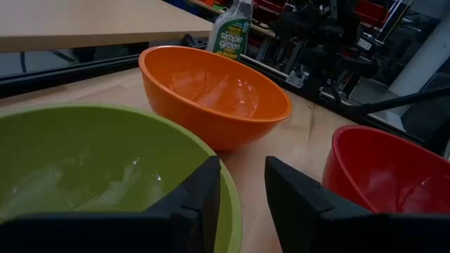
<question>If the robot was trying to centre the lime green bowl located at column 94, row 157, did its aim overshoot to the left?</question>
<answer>No.</answer>
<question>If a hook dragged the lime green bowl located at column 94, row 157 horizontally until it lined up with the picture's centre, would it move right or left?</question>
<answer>Right.</answer>
